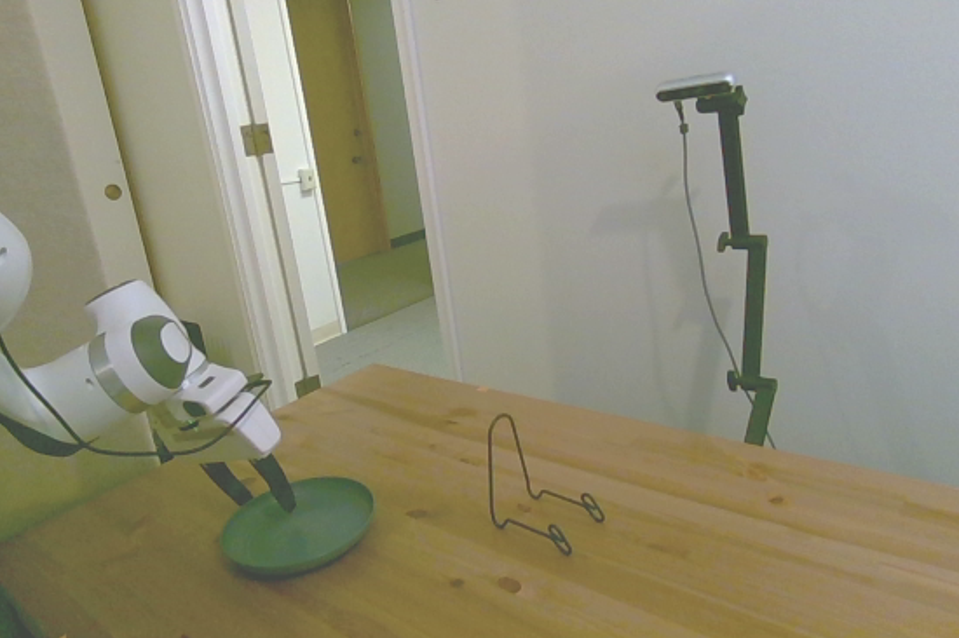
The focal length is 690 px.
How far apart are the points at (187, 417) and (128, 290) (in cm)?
16.5
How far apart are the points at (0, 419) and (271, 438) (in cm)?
27.4
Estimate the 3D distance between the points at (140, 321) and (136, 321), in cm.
0.4
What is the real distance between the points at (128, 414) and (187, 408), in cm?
8.3
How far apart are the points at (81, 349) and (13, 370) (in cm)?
6.4
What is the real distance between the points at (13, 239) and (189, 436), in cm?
40.7
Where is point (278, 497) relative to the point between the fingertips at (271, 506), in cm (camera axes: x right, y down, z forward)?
2.2, -2.6, -4.5
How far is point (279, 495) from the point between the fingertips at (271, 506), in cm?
5.8
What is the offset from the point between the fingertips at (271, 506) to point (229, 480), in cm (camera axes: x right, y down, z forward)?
-5.8, -3.4, 0.4
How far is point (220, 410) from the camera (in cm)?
80.9
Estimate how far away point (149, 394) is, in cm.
72.7
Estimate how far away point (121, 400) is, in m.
0.72
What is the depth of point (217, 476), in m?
0.92
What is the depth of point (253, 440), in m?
0.81
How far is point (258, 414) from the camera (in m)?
0.82
